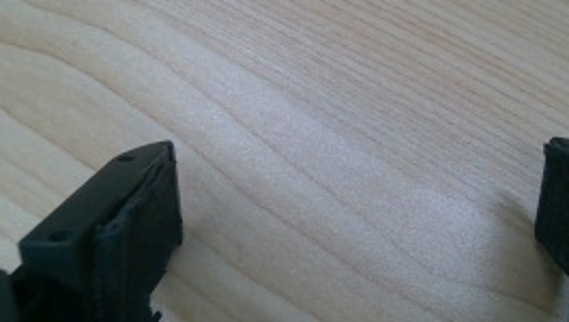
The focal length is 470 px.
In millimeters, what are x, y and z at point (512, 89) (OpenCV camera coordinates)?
(59, -19, 117)

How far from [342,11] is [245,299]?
0.268 ft

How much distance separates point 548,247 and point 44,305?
90mm

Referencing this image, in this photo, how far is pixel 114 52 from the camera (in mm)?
129

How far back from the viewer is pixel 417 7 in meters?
0.130

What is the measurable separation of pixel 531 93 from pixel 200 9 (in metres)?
0.094

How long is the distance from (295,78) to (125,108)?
4.4cm

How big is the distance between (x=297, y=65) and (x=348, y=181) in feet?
0.117

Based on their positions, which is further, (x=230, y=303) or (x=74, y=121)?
(x=74, y=121)

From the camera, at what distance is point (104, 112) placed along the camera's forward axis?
12.0cm

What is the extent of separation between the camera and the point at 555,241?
8.3cm

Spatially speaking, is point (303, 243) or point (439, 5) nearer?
point (303, 243)

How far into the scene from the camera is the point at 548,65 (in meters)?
0.119

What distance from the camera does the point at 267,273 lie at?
10.0 cm

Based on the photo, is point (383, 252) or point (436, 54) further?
point (436, 54)

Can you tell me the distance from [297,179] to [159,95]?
0.140 ft

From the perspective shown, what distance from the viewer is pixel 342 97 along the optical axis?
118 mm

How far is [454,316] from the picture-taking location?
94 millimetres

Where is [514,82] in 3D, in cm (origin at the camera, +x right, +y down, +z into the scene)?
(6.0, -2.1, 11.7)

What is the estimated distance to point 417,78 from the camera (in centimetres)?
12.0

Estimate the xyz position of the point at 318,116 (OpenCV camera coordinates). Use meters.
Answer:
(0.009, -0.011, 0.116)
